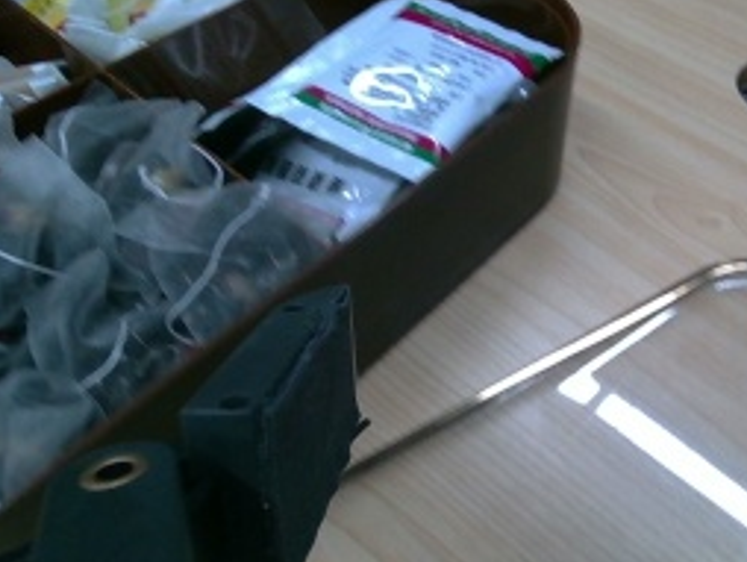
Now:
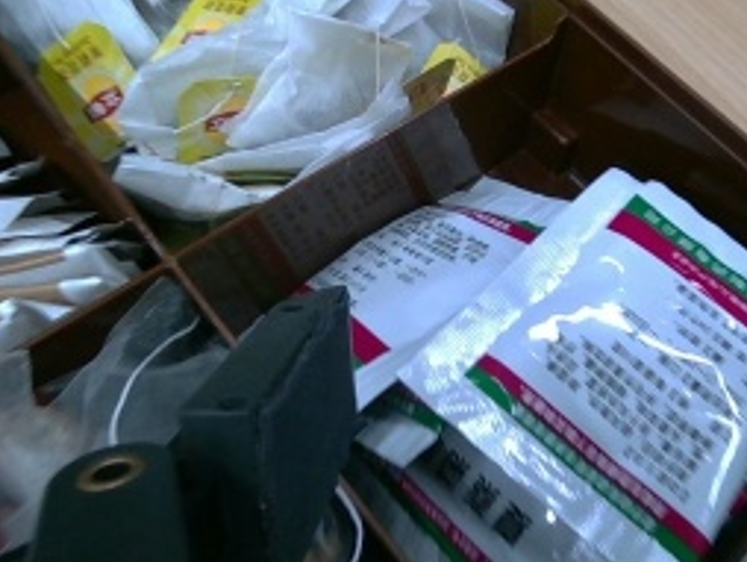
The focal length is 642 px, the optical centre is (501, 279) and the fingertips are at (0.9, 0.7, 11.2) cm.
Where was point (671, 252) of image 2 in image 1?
[432, 22]
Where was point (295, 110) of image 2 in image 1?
[189, 3]
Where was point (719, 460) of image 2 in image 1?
[453, 108]
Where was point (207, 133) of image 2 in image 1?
[129, 23]
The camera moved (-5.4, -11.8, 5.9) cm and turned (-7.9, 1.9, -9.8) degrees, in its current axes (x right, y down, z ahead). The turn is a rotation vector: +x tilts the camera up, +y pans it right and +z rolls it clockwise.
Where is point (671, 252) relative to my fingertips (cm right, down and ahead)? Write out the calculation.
Match in image 1: (432, 22)
Lens distortion: small
Without the rotation = (432, 22) rotated by (7.9, -1.9, 9.8) degrees = (461, -99)
Disparity in y = -99 - 252 = -351 px
Pixels from centre = -99 - 279 = -378 px
Depth = (focal length * move down - pixels from centre * move ahead) / disparity = (642 * (-11.8) - (-378) * 5.9) / (-351) = (-7575.6 - (-2230.2)) / (-351) = -5345.4 / (-351) = 15.2 cm
Right of the camera = (x - centre x) * depth / focal length = (671 - 501) * 15.2 / 642 = 4.0 cm
Down from the camera = (y - centre y) * depth / focal length = (252 - 279) * 15.2 / 642 = -0.6 cm
Offset = (right, down, depth) - fingertips = (4.0, -0.6, 15.2) - (0.9, 0.7, 11.2) = (3.1, -1.3, 4.0) cm
Between the fingers? no
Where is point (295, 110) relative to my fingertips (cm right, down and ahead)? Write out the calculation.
Match in image 1: (189, 3)
Lens distortion: small
Without the rotation = (189, 3) rotated by (7.9, -1.9, 9.8) degrees = (201, -172)
Disparity in y = -172 - 110 = -282 px
Pixels from centre = -172 - 279 = -451 px
Depth = (focal length * move down - pixels from centre * move ahead) / disparity = (642 * (-11.8) - (-451) * 5.9) / (-282) = (-7575.6 - (-2660.9)) / (-282) = -4914.7 / (-282) = 17.4 cm
Right of the camera = (x - centre x) * depth / focal length = (295 - 501) * 17.4 / 642 = -5.6 cm
Down from the camera = (y - centre y) * depth / focal length = (110 - 279) * 17.4 / 642 = -4.6 cm
Offset = (right, down, depth) - fingertips = (-5.6, -4.6, 17.4) - (0.9, 0.7, 11.2) = (-6.5, -5.3, 6.2) cm
Between the fingers? no
